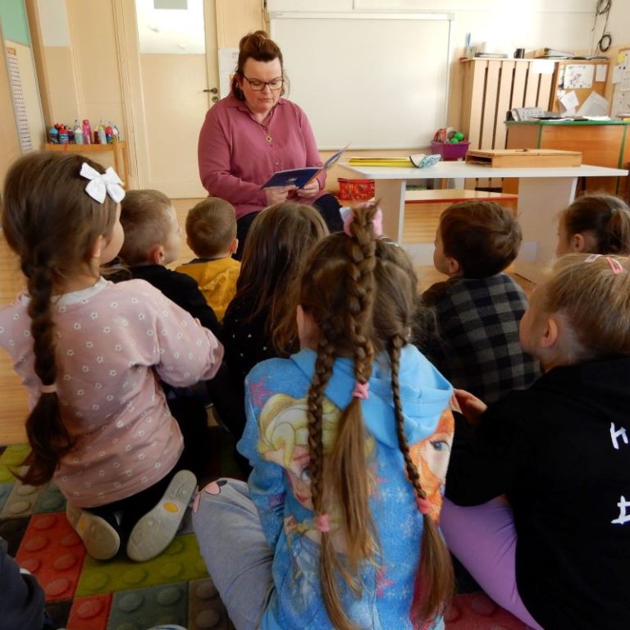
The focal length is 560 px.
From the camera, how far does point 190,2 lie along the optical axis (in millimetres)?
5488

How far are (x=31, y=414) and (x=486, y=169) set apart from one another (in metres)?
2.33

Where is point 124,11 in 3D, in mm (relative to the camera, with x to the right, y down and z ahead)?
(-1828, -2913, 5387)

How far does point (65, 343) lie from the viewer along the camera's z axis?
101 centimetres

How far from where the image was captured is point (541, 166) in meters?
2.82

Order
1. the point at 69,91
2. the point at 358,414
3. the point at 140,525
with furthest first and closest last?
the point at 69,91 > the point at 140,525 > the point at 358,414

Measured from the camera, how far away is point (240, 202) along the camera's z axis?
2.36m

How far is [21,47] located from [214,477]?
16.2 feet

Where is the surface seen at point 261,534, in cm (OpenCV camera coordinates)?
(-9, 38, 98)

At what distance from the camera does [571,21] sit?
5.87 meters

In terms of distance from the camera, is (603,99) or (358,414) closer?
(358,414)

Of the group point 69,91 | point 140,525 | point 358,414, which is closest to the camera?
point 358,414

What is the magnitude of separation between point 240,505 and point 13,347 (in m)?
0.52

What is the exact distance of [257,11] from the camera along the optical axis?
220 inches

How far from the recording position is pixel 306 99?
5914mm

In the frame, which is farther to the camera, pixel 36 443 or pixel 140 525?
pixel 140 525

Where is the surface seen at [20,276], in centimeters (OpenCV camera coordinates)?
(-55, -7, 105)

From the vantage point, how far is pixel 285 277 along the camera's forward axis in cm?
127

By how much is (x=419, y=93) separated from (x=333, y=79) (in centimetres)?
93

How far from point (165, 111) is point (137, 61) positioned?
52cm

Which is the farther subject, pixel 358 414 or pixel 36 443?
pixel 36 443

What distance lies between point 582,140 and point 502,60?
7.12 ft

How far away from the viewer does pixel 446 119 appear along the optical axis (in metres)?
6.07
